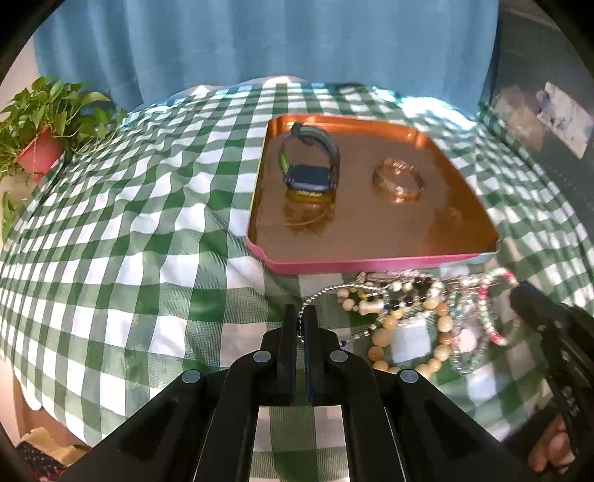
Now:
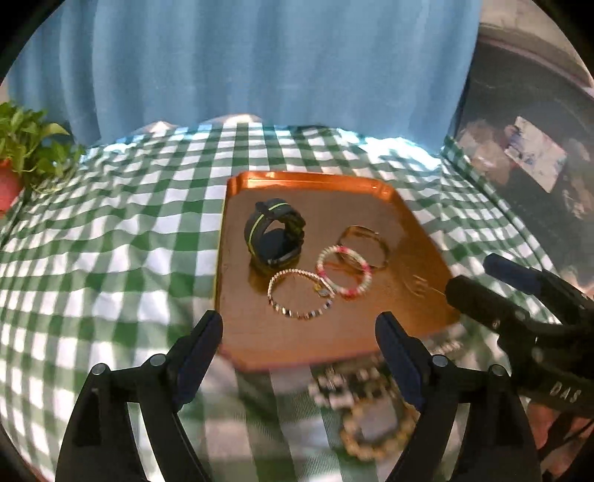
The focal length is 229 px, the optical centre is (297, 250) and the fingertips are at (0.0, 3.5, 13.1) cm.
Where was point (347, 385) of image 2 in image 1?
[379, 293]
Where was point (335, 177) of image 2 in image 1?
[370, 122]
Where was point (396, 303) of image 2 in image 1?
[429, 223]
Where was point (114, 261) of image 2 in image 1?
[157, 188]
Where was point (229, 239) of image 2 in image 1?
[269, 166]
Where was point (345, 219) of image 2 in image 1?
[380, 156]
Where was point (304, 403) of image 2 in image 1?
[331, 309]
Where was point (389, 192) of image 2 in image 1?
[424, 139]
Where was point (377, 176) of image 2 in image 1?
[412, 126]
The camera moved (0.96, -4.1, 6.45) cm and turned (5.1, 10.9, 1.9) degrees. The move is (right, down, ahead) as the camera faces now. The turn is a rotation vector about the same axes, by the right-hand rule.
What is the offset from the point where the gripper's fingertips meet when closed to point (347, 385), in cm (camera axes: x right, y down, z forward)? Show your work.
In image 1: (379, 293)
Lens distortion: too large to triangulate
Depth by eye ≈ 11.1 cm
Right of the camera ≈ 2.8 cm
Down from the camera ≈ 7.7 cm
From the fingertips = (right, down, depth) − fingertips = (2.8, 7.7, 11.1) − (0.0, 3.5, 13.1) = (2.8, 4.2, -2.0) cm
Between the fingers? no
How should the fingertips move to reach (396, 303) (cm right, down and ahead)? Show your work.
In image 1: (429, 223)
Lens distortion: too large to triangulate
Depth by eye ≈ 15.1 cm
Right of the camera ≈ 7.1 cm
Down from the camera ≈ 3.8 cm
From the fingertips = (right, down, depth) − fingertips = (7.1, 3.8, 15.1) − (0.0, 3.5, 13.1) = (7.1, 0.3, 2.0) cm
Between the fingers? no
